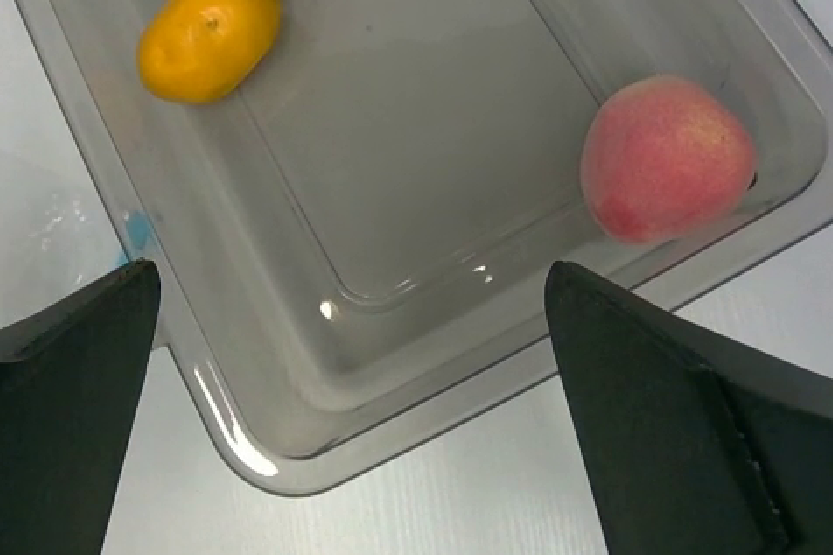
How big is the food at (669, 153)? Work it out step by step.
Real size ~ 7.3 cm
Opposite edges: (584, 196), (737, 120)
Size in the image = sqrt((737 - 584)**2 + (196 - 120)**2) = 171 px
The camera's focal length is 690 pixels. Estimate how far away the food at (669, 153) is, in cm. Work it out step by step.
Depth = focal length * real size / size in the image = 690 * 7.3 / 171 = 29.5 cm
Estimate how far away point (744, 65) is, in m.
0.315
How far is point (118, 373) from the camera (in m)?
0.125
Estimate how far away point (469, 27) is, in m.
0.395
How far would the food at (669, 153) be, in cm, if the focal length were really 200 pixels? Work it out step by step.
Depth = focal length * real size / size in the image = 200 * 7.3 / 171 = 8.5 cm
